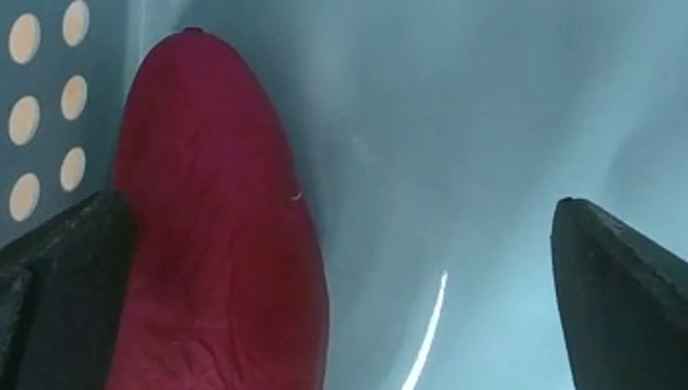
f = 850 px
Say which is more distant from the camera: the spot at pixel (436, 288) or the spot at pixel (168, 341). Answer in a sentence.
It would be the spot at pixel (436, 288).

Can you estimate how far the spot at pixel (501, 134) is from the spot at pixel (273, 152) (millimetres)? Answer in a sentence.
They're about 46 mm apart.

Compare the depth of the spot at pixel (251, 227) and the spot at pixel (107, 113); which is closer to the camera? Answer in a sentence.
The closer one is the spot at pixel (251, 227).

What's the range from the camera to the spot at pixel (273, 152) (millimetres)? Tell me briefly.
Maybe 158 mm.

